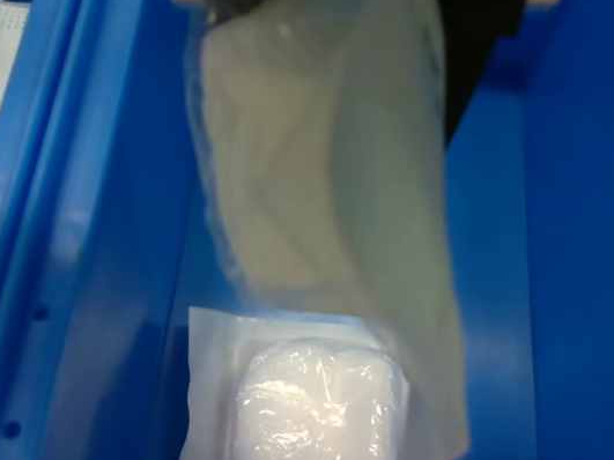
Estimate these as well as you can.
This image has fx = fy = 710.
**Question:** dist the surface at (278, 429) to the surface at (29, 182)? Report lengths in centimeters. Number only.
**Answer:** 10.8

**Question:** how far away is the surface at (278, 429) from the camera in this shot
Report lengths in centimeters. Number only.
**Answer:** 21.0

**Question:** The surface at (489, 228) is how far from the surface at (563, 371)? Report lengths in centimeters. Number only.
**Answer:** 6.6

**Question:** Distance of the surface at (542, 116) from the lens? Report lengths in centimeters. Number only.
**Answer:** 26.5

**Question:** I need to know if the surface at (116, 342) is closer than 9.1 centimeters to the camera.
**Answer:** No.

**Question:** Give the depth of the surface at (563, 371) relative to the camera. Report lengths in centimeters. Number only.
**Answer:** 22.2

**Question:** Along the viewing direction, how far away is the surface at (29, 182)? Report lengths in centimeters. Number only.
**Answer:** 13.9

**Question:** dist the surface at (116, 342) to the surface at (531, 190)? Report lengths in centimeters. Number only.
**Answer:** 16.9

